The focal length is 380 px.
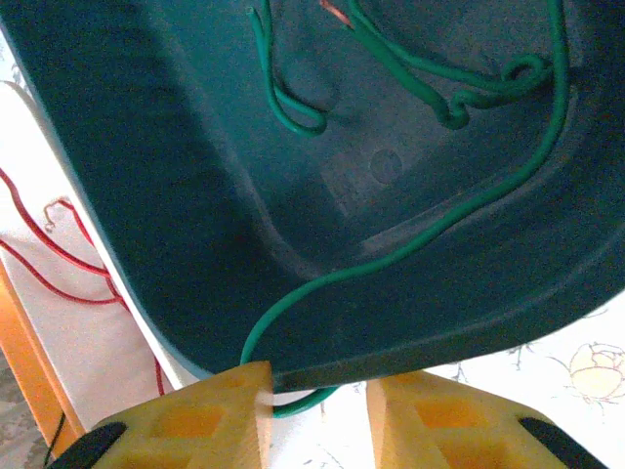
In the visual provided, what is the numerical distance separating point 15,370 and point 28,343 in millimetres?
26

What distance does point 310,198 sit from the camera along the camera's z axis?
0.155 m

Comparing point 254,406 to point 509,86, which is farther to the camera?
point 509,86

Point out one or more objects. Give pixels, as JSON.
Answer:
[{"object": "green cable", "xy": [459, 210]}]

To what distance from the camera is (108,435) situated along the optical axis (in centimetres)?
6.1

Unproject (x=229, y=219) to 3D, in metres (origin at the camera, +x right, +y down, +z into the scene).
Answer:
(-0.038, -0.007, 0.168)

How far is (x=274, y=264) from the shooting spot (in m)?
0.169

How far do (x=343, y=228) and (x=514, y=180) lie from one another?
0.207 feet

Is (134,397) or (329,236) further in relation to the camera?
(134,397)

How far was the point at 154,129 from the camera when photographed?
164 millimetres

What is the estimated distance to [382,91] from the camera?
0.124 metres

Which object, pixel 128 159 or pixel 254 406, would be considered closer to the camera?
pixel 254 406

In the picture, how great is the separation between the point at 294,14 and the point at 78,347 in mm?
249

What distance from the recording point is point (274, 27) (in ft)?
0.469

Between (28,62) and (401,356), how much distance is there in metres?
0.168

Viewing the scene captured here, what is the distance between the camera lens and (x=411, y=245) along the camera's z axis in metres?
0.130

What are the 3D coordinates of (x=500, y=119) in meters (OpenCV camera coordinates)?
(0.052, -0.032, 0.106)

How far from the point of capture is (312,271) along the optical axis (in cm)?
16.4
